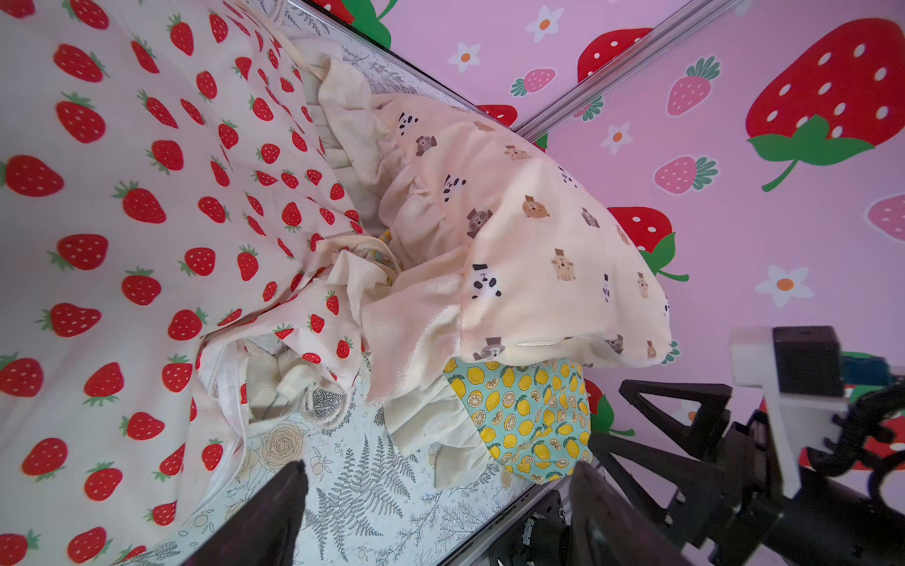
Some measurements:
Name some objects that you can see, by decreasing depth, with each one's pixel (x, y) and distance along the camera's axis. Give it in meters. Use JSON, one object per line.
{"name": "yellow lemon print fabric", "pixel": [533, 420], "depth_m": 0.415}
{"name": "strawberry print fabric", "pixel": [167, 184], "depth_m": 0.178}

